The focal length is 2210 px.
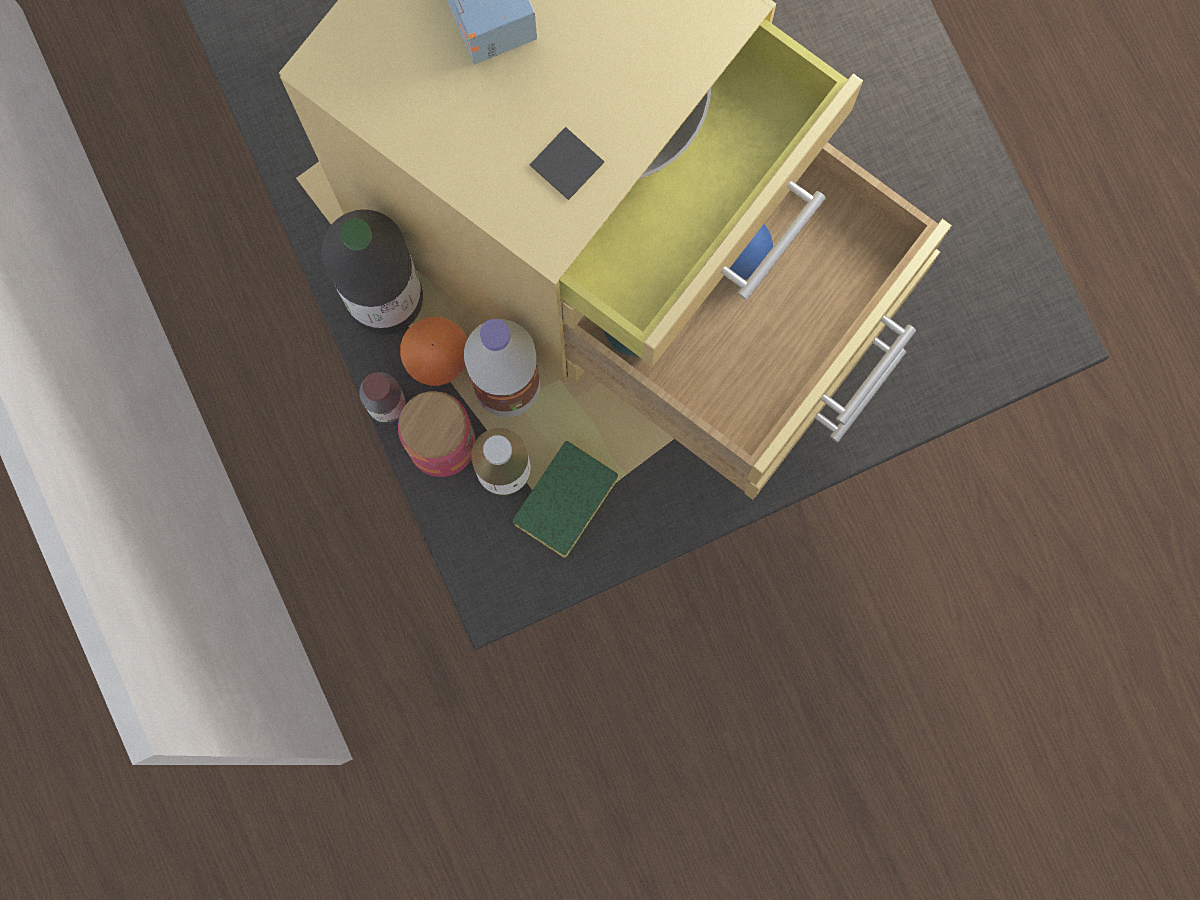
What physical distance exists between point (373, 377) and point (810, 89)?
0.587 meters

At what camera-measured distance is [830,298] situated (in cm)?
232.2

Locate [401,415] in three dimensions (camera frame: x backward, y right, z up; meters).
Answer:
(-2.375, -0.213, 0.037)

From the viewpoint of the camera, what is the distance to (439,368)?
2464 mm

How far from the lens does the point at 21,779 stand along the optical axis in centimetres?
338.3

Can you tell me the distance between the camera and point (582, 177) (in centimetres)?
202.3

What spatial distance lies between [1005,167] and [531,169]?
0.759m

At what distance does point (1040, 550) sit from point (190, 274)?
55.12 inches

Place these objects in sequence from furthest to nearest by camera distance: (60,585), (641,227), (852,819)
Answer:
(852,819), (641,227), (60,585)

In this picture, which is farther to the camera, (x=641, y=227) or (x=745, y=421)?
(x=745, y=421)

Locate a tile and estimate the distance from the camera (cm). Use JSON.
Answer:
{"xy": [567, 163], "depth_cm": 202.4}

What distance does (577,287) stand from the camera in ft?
6.684

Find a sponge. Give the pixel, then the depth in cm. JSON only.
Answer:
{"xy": [565, 499], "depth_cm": 247.6}

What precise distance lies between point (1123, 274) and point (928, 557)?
1.802 ft

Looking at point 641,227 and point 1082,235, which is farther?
point 1082,235

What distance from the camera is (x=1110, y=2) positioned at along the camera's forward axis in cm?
355.8

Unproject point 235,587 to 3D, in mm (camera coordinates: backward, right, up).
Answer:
(-2921, -481, -182)

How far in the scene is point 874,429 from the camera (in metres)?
2.521

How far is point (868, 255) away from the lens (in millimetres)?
2329
